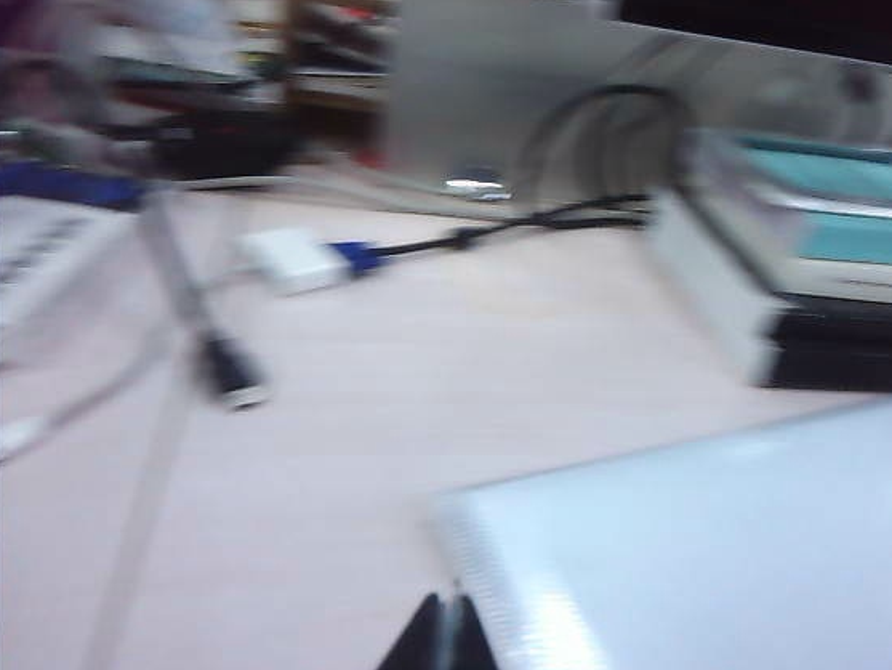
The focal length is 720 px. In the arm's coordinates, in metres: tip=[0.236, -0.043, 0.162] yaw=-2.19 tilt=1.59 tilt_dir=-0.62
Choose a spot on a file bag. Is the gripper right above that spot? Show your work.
File bag: pixel (761, 569)
Where the gripper would land: below the image
Gap right in the image: about 0.137 m
Gap up in the image: about 0.166 m
Image right, in the arm's axes = (cos(yaw), sin(yaw)) = (cos(-2.19), sin(-2.19)) = (-0.580, -0.814)
Image up, in the arm's axes = (-sin(yaw), cos(yaw)) = (0.814, -0.580)
Move = gap right * image right + gap up * image up = 0.137 * (-0.580, -0.814) + 0.166 * (0.814, -0.580) = (0.056, -0.208) m
New position = tip + move = (0.236, -0.043) + (0.056, -0.208) = (0.292, -0.251) m
Distance to move = sqrt(0.056^2 + (-0.208)^2) = 0.215 m
Lined up (within 0.02 m)? 0.215 >= 0.02, so no
